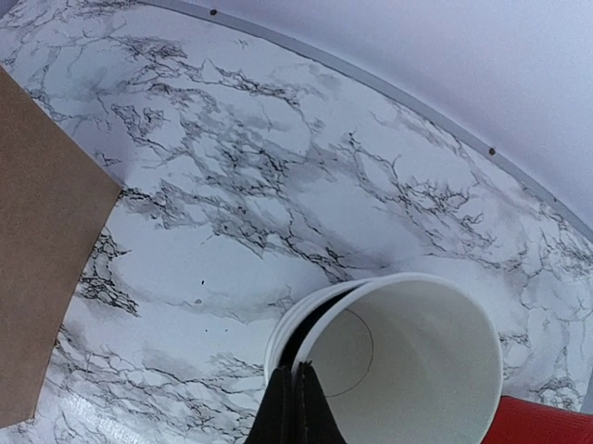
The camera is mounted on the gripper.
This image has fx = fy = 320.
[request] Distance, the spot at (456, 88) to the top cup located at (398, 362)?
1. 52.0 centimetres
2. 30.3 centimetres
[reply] 2
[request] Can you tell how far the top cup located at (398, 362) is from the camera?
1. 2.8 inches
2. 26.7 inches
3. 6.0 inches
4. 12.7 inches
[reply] 3
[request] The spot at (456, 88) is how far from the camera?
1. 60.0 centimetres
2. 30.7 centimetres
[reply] 2
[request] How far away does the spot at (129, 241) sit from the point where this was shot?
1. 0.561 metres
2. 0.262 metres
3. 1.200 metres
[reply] 2
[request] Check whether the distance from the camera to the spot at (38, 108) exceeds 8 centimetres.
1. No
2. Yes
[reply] 2
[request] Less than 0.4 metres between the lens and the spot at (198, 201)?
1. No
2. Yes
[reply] 2
